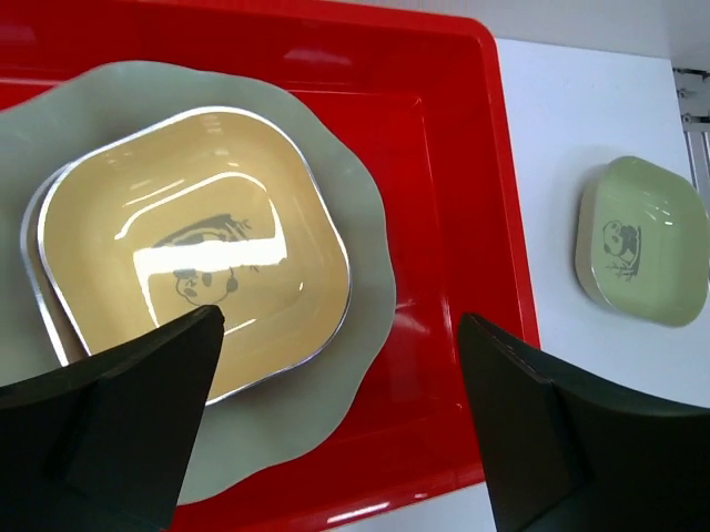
Q: If a curtain were drawn across the photo starting from the right edge, would the yellow dish at pixel (195, 211) be hidden before the centre is?
A: no
Q: Would taping a card over the left half of the image leave the yellow dish at pixel (195, 211) mostly uncovered?
A: no
Q: To keep a napkin apart from the small green rounded-square plate at pixel (641, 257), which side of the photo, right or left, should it be placed on?
A: left
Q: Between saying the small green rounded-square plate at pixel (641, 257) is on the photo's right and saying it is on the photo's left, which is the mistake, the first or the second?
A: the second
